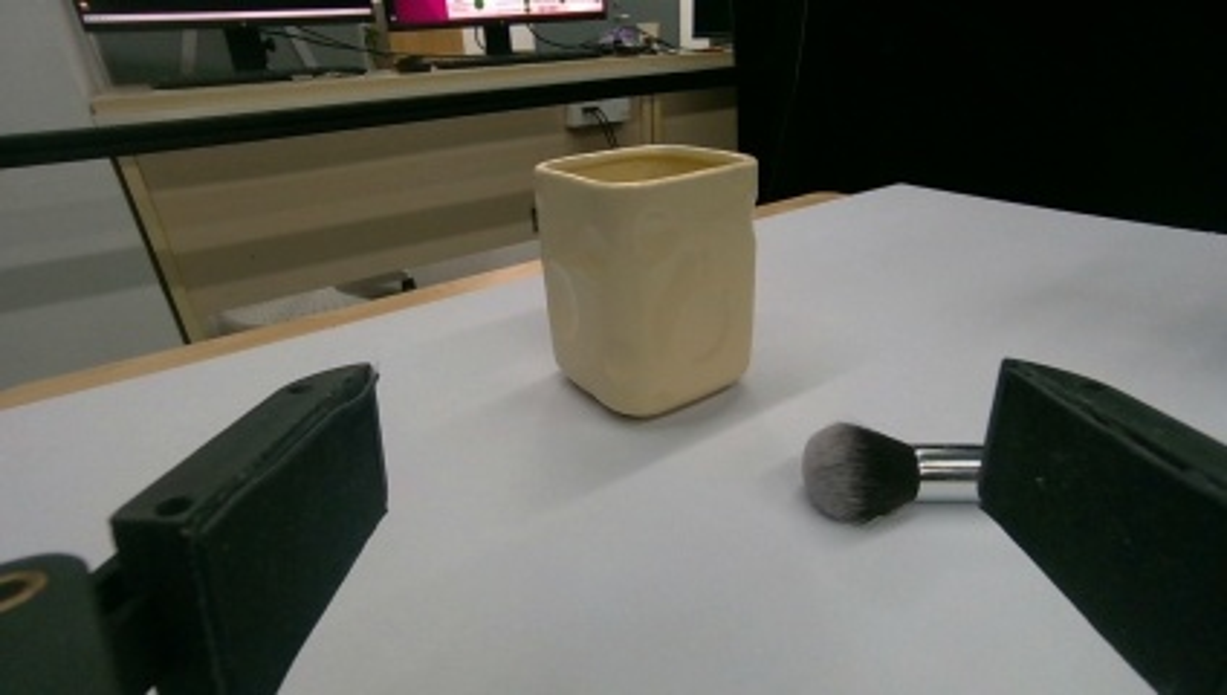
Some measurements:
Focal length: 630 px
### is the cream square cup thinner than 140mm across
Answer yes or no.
Yes

